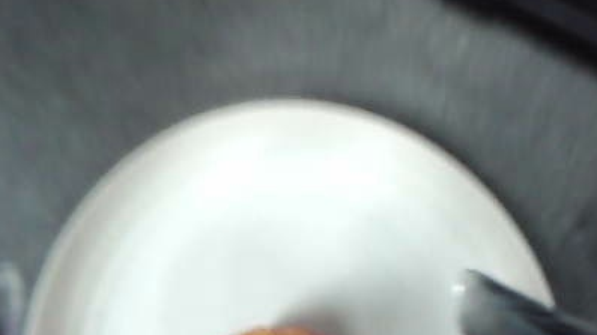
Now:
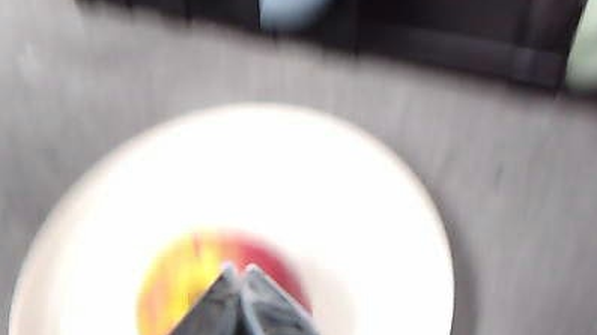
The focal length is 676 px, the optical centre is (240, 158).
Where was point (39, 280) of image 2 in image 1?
[53, 289]
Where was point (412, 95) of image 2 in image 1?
[554, 91]
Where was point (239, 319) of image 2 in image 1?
on the gripper
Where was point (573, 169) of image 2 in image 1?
out of view
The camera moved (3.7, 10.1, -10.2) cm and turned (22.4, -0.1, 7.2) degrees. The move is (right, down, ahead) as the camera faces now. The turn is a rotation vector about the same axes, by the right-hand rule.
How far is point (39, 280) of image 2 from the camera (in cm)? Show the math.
In image 1: (53, 289)
Lens distortion: small
Corrected for the turn = (53, 289) rotated by (-22.4, 0.1, -7.2) degrees = (60, 631)
Shift in y = 631 - 280 = 351 px
Pixels from centre = 631 - 158 = 473 px
Depth = (focal length * move down - pixels from centre * move ahead) / shift = (676 * 10.1 - 473 * (-10.2)) / 351 = (6827.6 - (-4824.6)) / 351 = 11652.2 / 351 = 33.2 cm
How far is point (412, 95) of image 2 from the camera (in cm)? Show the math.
In image 1: (554, 91)
Lens distortion: small
Corrected for the turn = (554, 91) rotated by (-22.4, 0.1, -7.2) degrees = (570, 319)
Shift in y = 319 - 95 = 224 px
Pixels from centre = 319 - 158 = 161 px
Depth = (focal length * move down - pixels from centre * move ahead) / shift = (676 * 10.1 - 161 * (-10.2)) / 224 = (6827.6 - (-1642.2)) / 224 = 8469.8 / 224 = 37.8 cm
